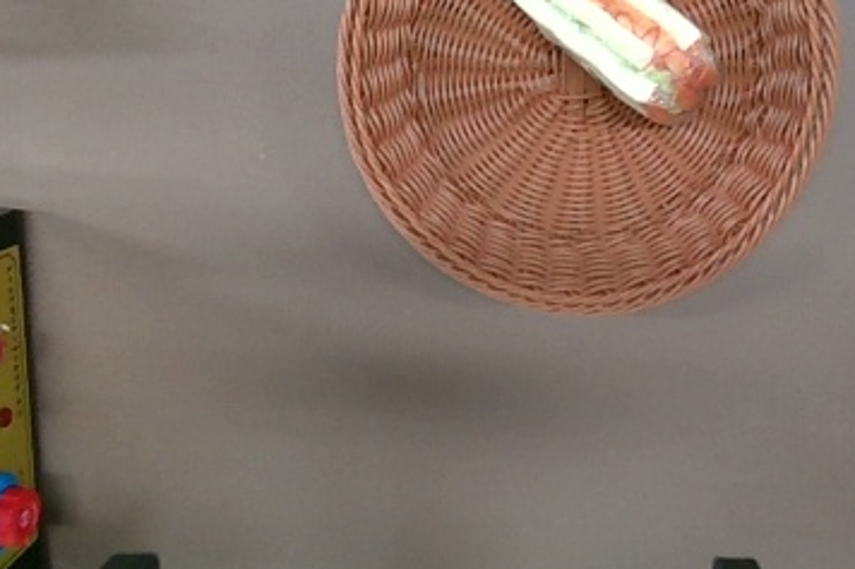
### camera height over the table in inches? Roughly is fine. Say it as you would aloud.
Twenty-four inches.

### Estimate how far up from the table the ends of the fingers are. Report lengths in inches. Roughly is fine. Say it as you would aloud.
Nineteen inches.

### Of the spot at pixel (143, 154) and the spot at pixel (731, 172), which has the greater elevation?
The spot at pixel (731, 172).

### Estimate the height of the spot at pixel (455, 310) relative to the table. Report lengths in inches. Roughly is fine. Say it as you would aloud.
Zero inches.

